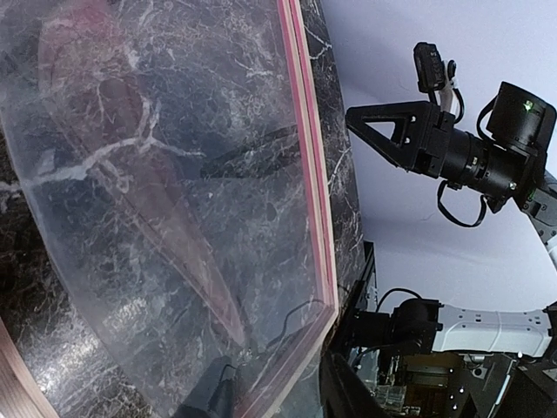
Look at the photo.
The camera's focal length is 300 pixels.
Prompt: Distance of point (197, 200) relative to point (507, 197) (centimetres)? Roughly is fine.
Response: I'd say 31 centimetres.

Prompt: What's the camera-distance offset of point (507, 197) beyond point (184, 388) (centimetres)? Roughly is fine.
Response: 9 centimetres more distance.

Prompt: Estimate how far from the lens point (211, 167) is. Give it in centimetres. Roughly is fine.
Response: The depth is 20 centimetres.

